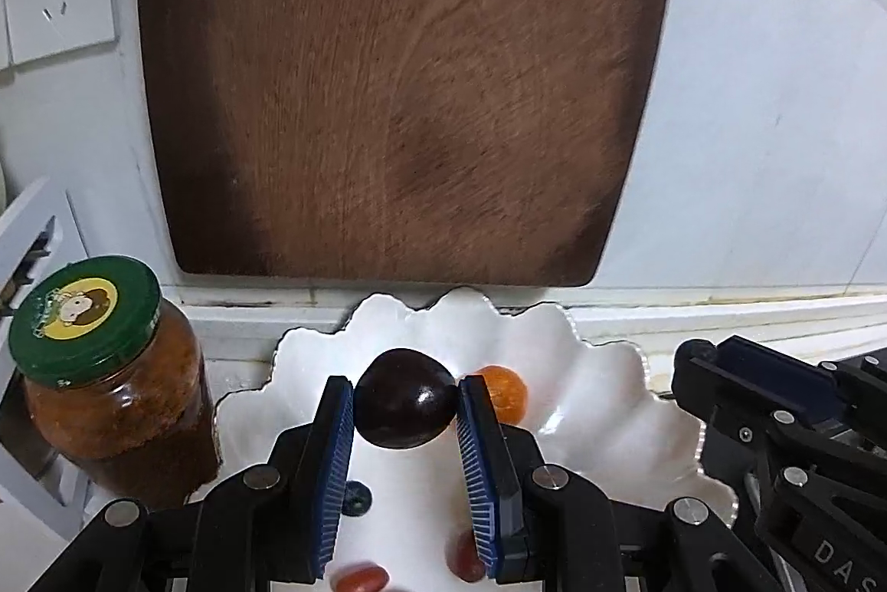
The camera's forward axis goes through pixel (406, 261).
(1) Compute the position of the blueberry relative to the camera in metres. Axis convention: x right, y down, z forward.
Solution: (-0.027, 0.132, 0.248)
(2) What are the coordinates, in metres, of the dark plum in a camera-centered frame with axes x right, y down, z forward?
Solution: (0.000, 0.034, 0.118)
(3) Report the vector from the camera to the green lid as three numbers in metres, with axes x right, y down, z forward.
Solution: (-0.140, 0.024, 0.172)
